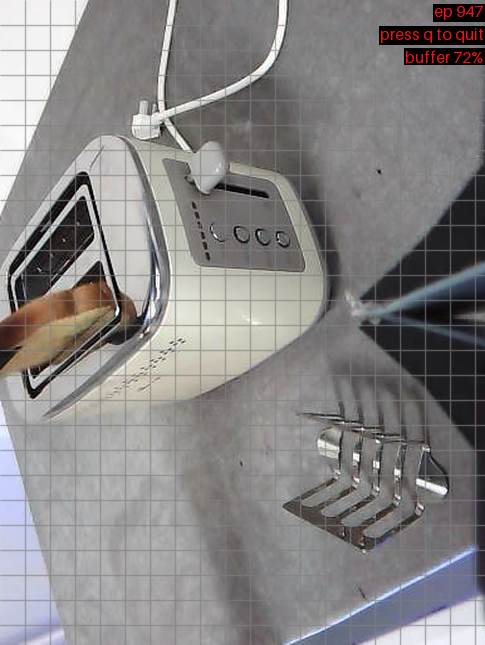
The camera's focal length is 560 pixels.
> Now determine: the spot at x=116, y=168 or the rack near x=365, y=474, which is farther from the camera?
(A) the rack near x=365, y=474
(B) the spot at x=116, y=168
A
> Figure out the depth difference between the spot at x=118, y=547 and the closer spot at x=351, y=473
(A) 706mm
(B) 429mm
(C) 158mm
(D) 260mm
D
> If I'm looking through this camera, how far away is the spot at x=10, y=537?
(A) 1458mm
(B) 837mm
A
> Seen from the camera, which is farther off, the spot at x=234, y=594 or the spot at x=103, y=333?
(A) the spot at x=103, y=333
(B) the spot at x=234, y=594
B
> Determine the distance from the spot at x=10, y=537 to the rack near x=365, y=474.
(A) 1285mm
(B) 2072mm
A
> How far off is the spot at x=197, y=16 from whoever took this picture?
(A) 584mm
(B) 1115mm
A
